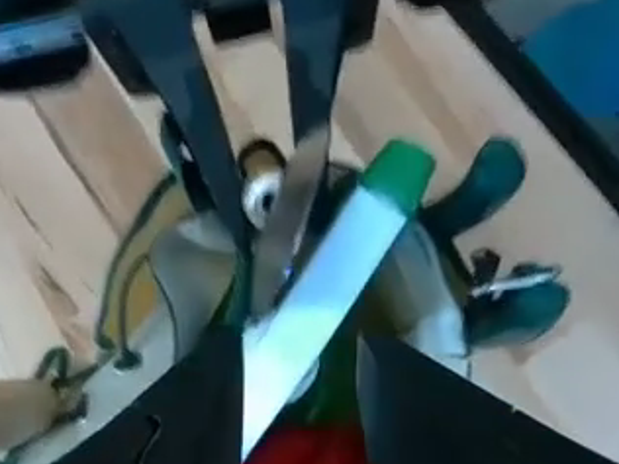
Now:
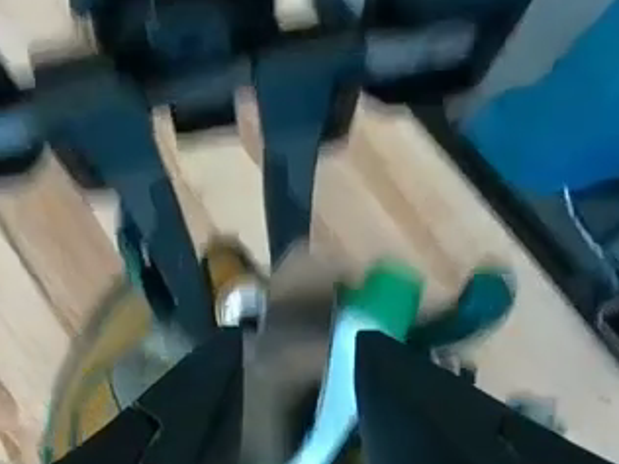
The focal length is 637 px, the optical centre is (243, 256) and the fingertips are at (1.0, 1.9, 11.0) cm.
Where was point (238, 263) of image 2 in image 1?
[270, 157]
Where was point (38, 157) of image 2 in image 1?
[85, 63]
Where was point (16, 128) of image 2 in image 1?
[62, 30]
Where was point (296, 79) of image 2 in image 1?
out of view
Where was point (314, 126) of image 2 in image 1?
[334, 13]
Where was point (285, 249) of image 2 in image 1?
[306, 135]
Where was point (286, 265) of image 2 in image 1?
[306, 149]
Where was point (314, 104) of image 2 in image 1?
out of view
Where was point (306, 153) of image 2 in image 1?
[328, 44]
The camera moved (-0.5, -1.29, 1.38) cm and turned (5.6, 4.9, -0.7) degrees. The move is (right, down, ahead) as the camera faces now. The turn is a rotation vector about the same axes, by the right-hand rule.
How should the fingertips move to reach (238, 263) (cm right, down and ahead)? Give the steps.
Match in image 1: (270, 157)
Lens distortion: small
Corrected for the turn = (270, 157) rotated by (-5.6, -4.9, 0.7) degrees = (216, 220)
Parallax in y = 220 - 263 = -43 px
Pixels from centre = 220 - 256 = -36 px
Depth = (focal length * move down - pixels from centre * move ahead) / parallax = (637 * (-1.29) - (-36) * 1.38) / (-43) = (-821.73 - (-49.68)) / (-43) = -772.05 / (-43) = 18.0 cm
Right of the camera = (x - centre x) * depth / focal length = (238 - 243) * 18.0 / 637 = -0.1 cm
Down from the camera = (y - centre y) * depth / focal length = (263 - 256) * 18.0 / 637 = 0.2 cm
From the fingertips = (right, down, depth) - fingertips = (-0.1, 0.2, 18.0) - (1.0, 1.9, 11.0) = (-1.1, -1.7, 7.0) cm
Between the fingers? no
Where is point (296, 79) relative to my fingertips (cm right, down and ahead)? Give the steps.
Match in image 1: out of view, so can't triangulate
Depth by eye ≈ 16.8 cm
Right of the camera = (x - centre x) * depth / focal length = (296 - 243) * 16.8 / 637 = 1.4 cm
Down from the camera = (y - centre y) * depth / focal length = (79 - 256) * 16.8 / 637 = -4.7 cm
From the fingertips = (right, down, depth) - fingertips = (1.4, -4.7, 16.8) - (1.0, 1.9, 11.0) = (0.4, -6.6, 5.8) cm
Between the fingers? no
